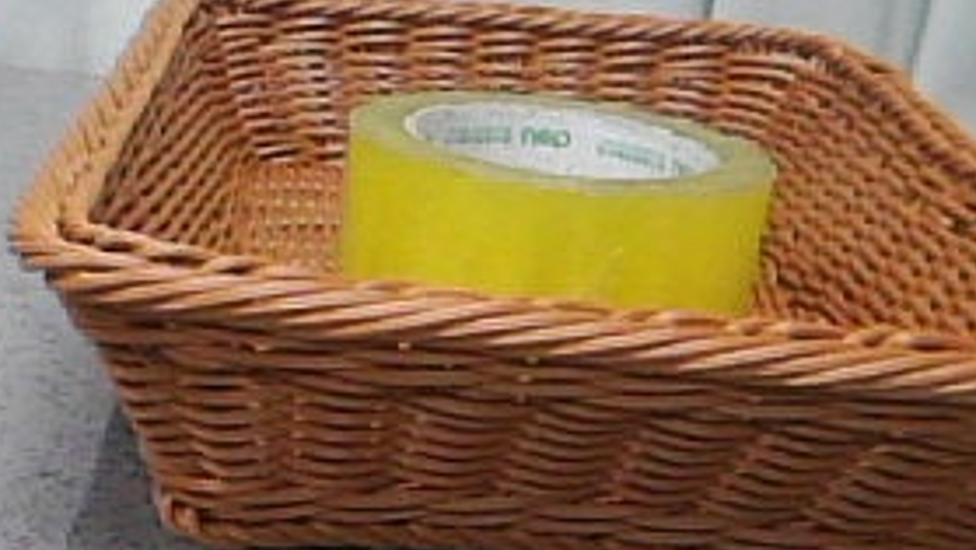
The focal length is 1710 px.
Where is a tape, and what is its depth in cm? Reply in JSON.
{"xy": [501, 194], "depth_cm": 40.0}
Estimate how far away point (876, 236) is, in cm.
48.7
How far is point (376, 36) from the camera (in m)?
0.603
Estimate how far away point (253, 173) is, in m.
0.592
